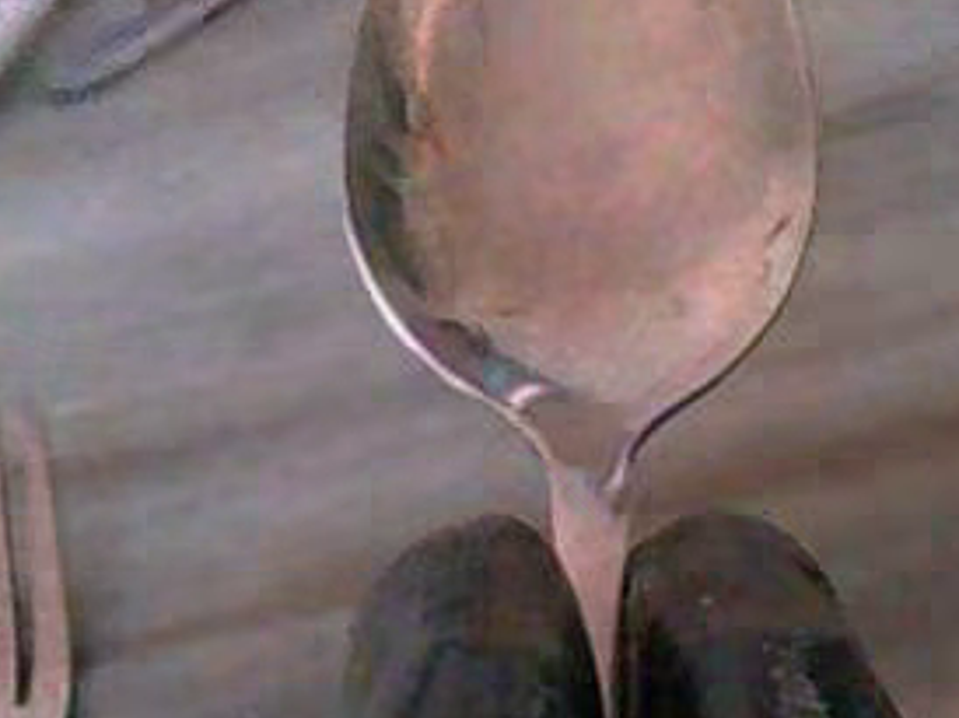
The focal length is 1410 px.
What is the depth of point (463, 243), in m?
0.12
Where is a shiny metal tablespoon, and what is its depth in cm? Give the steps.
Location: (579, 78)
Opposite edges: (344, 210), (817, 210)
Size in the image = 817 - 344 = 473 px
Actual size: about 4.2 cm
Depth = focal length * actual size / size in the image = 1410 * 4.2 / 473 = 12.5 cm
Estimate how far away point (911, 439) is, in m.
0.15
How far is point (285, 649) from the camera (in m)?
0.15
